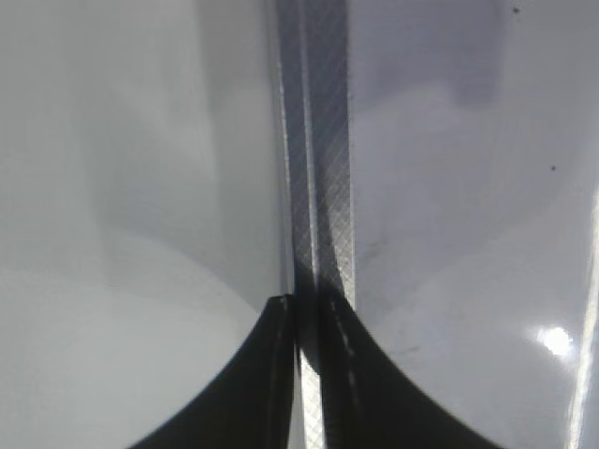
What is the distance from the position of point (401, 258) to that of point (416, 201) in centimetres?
1.6

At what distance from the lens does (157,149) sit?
4.28 inches

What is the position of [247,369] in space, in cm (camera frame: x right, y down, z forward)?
(-0.9, 2.8, 8.2)

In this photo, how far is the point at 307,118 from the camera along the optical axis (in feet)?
0.36

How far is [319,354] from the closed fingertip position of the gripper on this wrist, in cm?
0.7

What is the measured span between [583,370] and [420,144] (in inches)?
3.77

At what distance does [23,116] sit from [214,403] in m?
0.07

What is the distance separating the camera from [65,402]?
0.407 feet

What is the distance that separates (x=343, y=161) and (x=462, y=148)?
30mm

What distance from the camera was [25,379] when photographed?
0.12 m

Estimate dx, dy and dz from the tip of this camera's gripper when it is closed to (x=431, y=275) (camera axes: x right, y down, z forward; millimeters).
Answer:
(33, -14, 4)

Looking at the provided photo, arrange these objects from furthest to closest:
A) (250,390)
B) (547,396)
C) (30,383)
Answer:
(547,396)
(30,383)
(250,390)

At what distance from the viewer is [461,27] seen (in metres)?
0.11

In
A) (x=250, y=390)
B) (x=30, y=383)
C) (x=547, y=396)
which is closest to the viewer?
(x=250, y=390)

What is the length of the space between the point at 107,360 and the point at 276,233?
5.6 cm

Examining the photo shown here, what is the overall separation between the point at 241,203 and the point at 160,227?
2.1cm

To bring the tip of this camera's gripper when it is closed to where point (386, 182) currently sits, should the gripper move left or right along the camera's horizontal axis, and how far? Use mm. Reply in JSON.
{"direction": "right", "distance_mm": 19}

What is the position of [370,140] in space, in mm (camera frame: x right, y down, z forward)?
(17, -17, 111)

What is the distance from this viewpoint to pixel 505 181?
12.0 centimetres

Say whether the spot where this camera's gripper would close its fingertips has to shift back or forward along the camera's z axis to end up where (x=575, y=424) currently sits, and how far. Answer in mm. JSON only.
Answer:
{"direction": "forward", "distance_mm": 32}

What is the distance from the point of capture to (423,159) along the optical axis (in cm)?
11.5

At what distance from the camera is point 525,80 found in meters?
0.11

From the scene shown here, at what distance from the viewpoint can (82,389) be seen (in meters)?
0.12

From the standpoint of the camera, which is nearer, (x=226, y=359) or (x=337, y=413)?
(x=337, y=413)

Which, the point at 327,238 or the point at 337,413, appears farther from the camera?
the point at 327,238

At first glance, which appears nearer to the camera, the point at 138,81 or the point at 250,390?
the point at 250,390

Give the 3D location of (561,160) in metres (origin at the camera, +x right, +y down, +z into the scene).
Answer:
(0.069, -0.013, 0.122)
